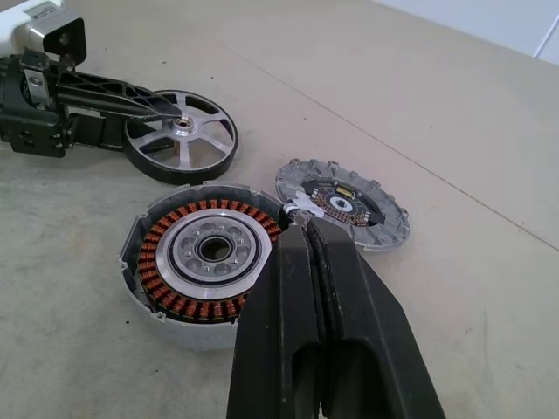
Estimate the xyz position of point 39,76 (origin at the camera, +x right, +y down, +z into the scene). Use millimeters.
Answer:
(-136, -76, 195)

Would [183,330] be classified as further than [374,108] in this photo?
No

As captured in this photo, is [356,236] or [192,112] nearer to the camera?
[356,236]

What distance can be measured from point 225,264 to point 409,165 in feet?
0.590

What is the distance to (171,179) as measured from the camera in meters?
0.236

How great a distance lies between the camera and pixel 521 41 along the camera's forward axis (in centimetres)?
55.2

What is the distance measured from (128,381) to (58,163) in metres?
0.169

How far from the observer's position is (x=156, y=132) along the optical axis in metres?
0.245

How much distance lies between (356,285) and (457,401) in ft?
0.442

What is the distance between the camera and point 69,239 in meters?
0.203

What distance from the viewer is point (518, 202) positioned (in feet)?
0.833

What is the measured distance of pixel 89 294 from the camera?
0.589ft

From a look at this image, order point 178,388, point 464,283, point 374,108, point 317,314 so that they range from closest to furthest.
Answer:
point 317,314 → point 178,388 → point 464,283 → point 374,108

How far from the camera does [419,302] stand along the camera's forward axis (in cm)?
19.0

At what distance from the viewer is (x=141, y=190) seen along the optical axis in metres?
0.234

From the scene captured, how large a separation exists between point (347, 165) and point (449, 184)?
79 mm

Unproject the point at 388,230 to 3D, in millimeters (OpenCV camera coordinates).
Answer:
(67, 13, 205)

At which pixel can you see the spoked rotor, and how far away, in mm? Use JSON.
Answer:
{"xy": [182, 146], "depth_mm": 246}

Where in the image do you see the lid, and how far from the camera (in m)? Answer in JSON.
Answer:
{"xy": [342, 202], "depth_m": 0.219}
